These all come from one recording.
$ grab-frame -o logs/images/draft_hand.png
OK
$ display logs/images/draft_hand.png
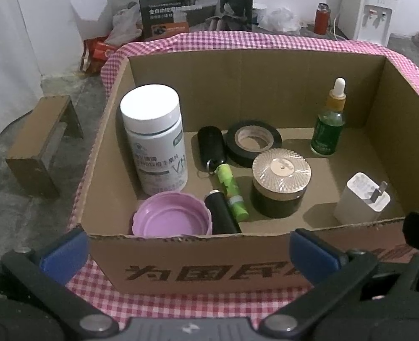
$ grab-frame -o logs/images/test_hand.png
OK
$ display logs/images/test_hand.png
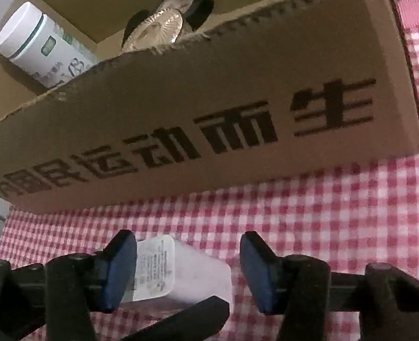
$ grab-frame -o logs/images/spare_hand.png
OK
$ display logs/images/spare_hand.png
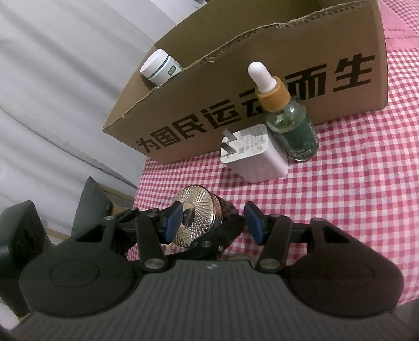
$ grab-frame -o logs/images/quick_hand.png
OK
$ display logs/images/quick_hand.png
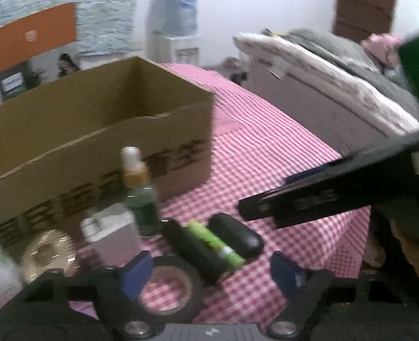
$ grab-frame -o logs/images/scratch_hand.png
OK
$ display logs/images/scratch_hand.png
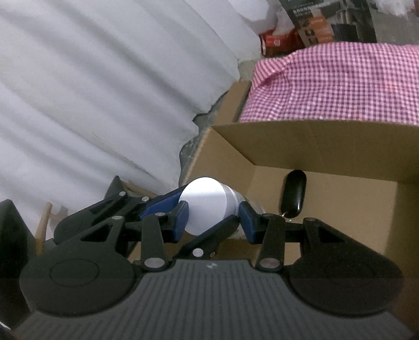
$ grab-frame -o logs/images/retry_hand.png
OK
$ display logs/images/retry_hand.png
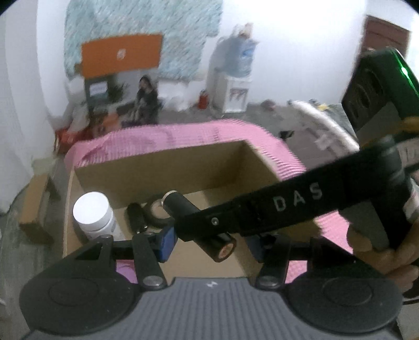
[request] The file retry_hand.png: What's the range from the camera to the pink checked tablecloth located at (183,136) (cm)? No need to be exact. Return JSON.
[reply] {"answer_cm": 52}
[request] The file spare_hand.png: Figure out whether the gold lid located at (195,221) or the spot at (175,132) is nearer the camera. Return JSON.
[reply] {"answer": "gold lid located at (195,221)"}
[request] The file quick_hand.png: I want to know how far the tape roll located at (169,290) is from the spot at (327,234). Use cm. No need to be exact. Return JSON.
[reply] {"answer_cm": 17}
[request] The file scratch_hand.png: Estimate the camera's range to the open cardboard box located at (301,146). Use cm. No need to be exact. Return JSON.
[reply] {"answer_cm": 20}
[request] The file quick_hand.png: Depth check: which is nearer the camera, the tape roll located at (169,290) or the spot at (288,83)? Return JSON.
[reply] {"answer": "tape roll located at (169,290)"}
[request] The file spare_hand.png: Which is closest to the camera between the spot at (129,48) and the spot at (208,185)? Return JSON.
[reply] {"answer": "spot at (208,185)"}
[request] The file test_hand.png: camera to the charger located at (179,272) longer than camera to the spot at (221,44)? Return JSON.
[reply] {"answer": true}
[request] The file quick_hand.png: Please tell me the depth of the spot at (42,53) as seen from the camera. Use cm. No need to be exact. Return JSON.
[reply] {"answer_cm": 86}
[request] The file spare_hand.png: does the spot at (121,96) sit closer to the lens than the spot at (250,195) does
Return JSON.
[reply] {"answer": false}
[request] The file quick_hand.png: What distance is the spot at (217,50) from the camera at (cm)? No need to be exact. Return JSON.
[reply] {"answer_cm": 206}
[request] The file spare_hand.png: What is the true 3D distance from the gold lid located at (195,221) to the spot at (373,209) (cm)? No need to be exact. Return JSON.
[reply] {"answer_cm": 14}
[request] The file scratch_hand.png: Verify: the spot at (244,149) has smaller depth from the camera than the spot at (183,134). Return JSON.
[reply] {"answer": true}
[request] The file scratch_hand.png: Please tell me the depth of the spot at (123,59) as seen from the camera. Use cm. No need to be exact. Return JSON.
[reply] {"answer_cm": 86}
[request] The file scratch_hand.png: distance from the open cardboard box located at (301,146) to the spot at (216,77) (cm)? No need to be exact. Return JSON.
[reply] {"answer_cm": 116}
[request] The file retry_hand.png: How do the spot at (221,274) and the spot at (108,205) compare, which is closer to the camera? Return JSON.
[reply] {"answer": "spot at (108,205)"}
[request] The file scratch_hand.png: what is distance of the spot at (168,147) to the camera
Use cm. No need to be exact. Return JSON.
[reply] {"answer_cm": 119}
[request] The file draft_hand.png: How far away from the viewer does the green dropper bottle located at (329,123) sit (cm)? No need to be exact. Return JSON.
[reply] {"answer_cm": 33}
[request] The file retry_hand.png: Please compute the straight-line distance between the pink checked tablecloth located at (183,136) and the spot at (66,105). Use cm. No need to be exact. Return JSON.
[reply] {"answer_cm": 144}
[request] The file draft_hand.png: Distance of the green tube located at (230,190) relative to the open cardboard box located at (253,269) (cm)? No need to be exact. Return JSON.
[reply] {"answer_cm": 11}
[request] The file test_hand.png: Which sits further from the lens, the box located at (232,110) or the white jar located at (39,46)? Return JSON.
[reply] {"answer": "white jar"}
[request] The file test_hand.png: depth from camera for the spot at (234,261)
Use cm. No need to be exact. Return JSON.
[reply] {"answer_cm": 19}
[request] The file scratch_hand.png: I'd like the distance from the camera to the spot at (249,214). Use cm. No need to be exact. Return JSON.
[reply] {"answer_cm": 11}
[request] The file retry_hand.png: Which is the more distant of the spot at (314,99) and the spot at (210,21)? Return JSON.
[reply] {"answer": "spot at (314,99)"}
